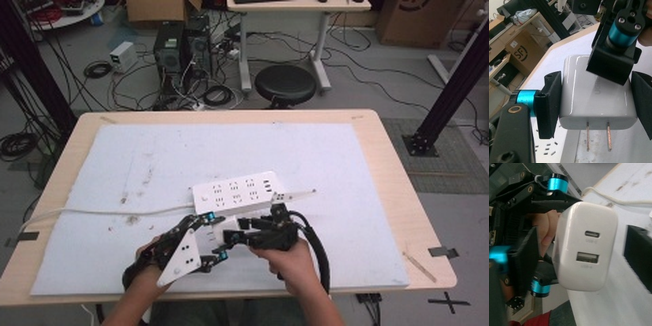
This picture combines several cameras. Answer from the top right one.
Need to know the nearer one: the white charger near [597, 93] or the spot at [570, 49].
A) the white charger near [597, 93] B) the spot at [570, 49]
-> A)
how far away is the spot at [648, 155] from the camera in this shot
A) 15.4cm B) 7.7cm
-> A)
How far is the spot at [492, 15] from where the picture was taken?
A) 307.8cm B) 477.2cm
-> A)
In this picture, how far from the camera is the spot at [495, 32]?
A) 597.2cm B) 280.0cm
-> B)
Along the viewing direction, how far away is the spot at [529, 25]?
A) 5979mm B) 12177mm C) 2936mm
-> C)
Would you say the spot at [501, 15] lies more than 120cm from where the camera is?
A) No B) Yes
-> B)
